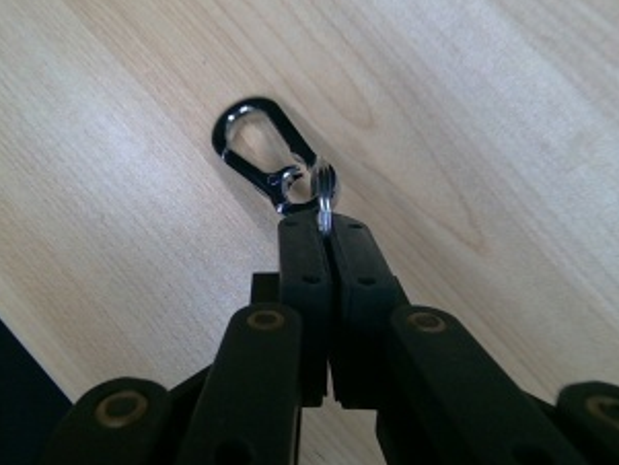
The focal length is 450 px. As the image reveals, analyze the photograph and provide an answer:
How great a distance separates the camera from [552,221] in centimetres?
13.3

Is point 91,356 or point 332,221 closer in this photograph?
point 332,221

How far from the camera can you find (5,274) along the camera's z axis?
0.479ft

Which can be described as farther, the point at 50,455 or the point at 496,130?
the point at 496,130

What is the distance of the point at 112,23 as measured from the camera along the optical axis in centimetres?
14.0

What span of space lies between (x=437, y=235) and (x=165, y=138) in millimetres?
89

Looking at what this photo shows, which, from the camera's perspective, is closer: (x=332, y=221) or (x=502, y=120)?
(x=332, y=221)

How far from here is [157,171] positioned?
0.462 ft

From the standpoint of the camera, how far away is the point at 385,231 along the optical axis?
0.447ft

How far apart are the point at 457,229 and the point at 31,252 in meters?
0.14

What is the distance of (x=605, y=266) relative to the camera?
13.2cm

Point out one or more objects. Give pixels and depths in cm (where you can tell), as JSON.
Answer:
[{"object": "split ring", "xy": [321, 194]}, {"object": "small silver carabiner clip", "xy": [266, 155], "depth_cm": 13.8}]

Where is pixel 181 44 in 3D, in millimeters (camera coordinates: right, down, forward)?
(-40, -59, 139)

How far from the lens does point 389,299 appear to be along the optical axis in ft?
0.26

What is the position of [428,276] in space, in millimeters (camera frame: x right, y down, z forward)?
(35, 13, 136)

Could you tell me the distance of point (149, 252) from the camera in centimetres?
14.2

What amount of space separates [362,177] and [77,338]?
0.11 m

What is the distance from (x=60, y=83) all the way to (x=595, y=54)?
0.533 feet
